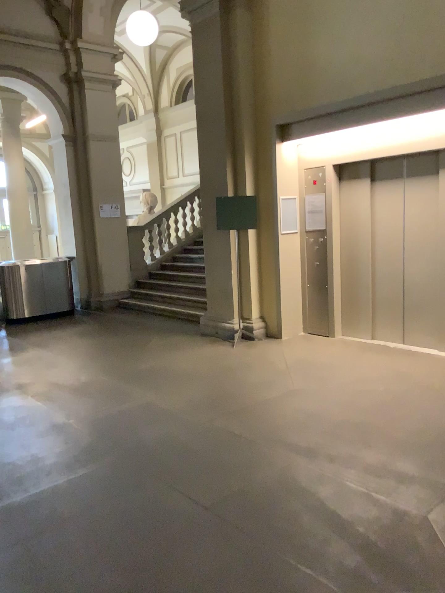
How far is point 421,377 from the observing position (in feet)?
14.6

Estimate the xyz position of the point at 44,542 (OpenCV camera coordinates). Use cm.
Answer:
(-86, 123, 239)

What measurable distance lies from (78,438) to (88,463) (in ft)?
1.41

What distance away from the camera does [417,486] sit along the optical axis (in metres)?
2.70

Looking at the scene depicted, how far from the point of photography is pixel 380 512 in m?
2.49

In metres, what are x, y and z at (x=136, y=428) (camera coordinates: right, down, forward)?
(-0.63, 1.04, 3.68)

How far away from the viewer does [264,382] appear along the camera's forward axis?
4.58 m

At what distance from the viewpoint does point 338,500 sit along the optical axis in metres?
2.62

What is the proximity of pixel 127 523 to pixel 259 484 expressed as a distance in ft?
2.52

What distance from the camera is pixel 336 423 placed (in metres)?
3.58

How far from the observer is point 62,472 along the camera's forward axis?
121 inches

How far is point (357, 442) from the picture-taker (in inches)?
129

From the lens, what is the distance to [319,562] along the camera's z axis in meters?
2.16

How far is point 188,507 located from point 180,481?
271 millimetres

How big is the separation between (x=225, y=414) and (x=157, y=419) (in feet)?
1.73

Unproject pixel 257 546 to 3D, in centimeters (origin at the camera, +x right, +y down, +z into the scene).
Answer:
(17, 119, 229)
